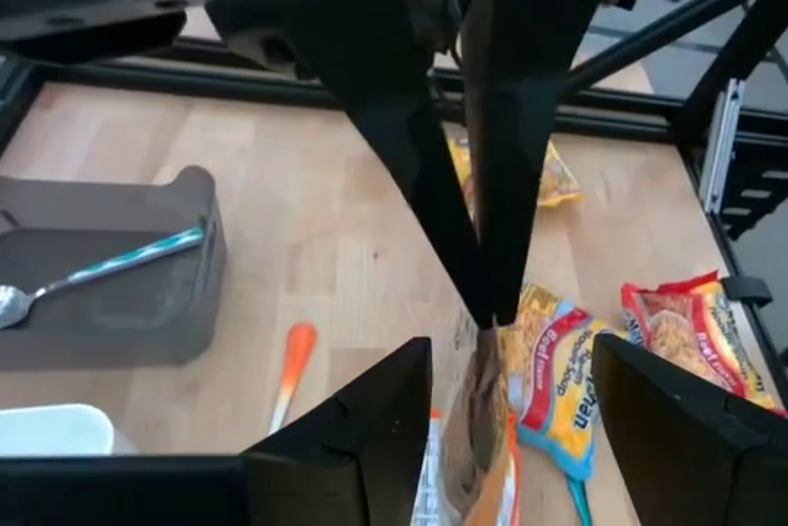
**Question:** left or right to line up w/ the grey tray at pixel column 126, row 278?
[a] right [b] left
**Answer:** b

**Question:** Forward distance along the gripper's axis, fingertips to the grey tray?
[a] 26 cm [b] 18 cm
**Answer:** a

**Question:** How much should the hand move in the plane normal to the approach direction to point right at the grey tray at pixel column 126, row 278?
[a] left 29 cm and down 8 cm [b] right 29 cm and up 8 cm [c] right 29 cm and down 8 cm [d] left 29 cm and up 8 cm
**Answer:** a

